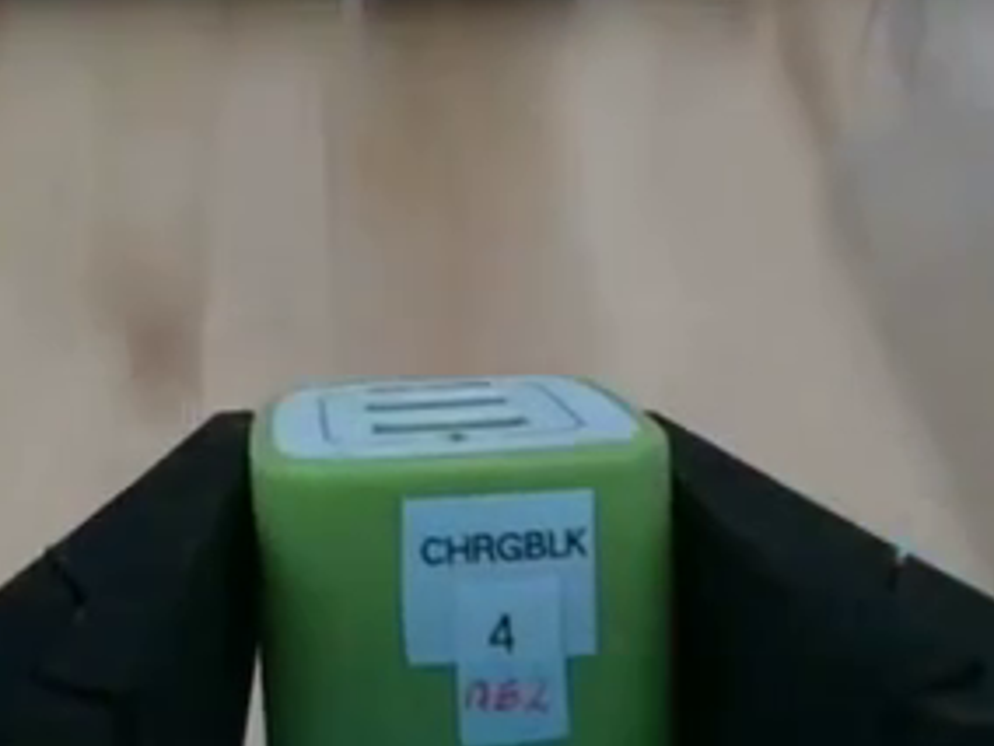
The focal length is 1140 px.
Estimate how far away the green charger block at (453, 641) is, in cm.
8.5
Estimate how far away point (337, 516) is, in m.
0.083
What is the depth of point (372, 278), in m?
0.414
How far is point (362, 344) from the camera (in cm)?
39.7
